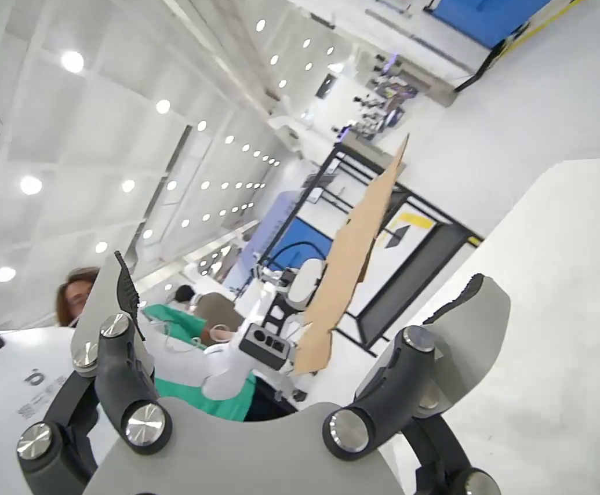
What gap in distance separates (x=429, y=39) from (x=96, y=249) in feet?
18.131

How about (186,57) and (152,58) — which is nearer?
(152,58)

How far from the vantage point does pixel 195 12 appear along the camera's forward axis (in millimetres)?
3566

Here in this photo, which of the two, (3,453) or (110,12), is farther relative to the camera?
(110,12)

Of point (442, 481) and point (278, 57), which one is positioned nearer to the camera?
point (442, 481)

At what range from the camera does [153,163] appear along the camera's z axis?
4.325 meters

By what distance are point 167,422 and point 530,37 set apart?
4163mm

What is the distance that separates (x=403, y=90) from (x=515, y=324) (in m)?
5.485

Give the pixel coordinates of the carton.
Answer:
(346,265)

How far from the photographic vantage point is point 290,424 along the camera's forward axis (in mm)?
62

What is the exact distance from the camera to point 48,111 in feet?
8.564

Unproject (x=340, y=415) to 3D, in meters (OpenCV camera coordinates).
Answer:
(0.008, 0.037, 0.063)

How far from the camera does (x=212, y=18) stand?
4049 mm

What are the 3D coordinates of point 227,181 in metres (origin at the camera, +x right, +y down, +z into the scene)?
(-1.766, -1.436, 6.269)

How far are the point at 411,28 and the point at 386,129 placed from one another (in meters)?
2.041

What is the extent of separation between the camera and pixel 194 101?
4555 millimetres

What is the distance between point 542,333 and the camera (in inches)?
16.42

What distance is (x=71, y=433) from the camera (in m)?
0.064

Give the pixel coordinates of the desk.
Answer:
(568, 288)
